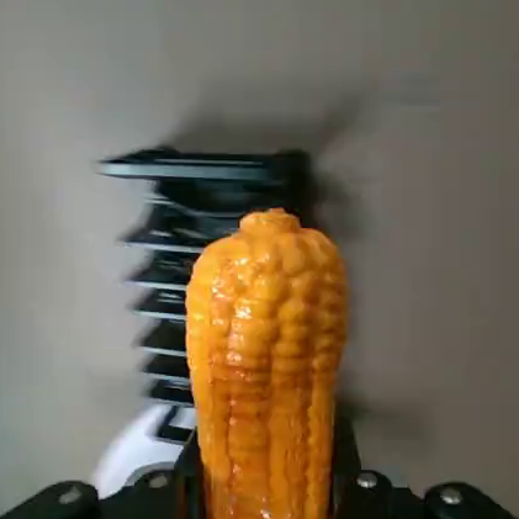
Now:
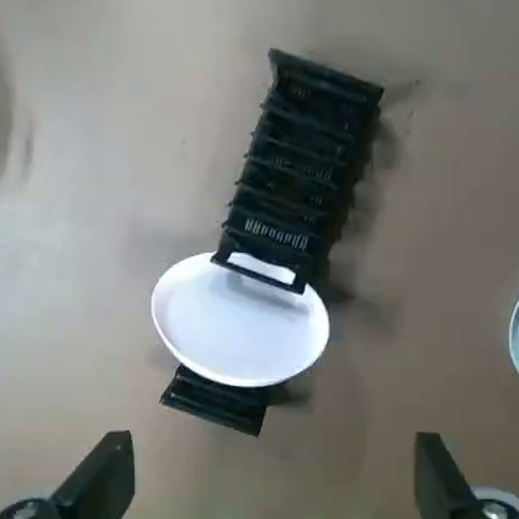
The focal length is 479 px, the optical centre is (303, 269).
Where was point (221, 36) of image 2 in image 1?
[77, 133]
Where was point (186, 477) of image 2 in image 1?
out of view
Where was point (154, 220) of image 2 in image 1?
[105, 364]
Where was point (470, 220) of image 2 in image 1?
[501, 280]
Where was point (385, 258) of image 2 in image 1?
[389, 356]
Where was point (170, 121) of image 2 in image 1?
[71, 253]
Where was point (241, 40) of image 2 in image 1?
[100, 129]
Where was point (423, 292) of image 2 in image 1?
[458, 389]
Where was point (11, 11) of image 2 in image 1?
out of view
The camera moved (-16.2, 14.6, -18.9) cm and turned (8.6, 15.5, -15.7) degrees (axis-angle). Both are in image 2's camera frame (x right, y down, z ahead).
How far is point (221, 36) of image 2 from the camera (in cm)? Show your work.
Match in image 1: (77, 133)
Lens distortion: small
Corrected for the turn = (77, 133) rotated by (-8.6, -15.5, 15.7) degrees = (-47, 110)
Disparity in x = -47 - 221 = -268 px
Pixels from centre = -47 - 303 = -350 px
Depth = (focal length × move right - pixels from centre × move ahead) / disparity = (479 × (-16.2) - (-350) × (-18.9)) / (-268) = (-7759.8 - 6615) / (-268) = -14374.8 / (-268) = 53.6 cm
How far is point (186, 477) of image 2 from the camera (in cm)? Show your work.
Match in image 1: out of view, so can't triangulate
Estimated depth ≈ 64.1 cm
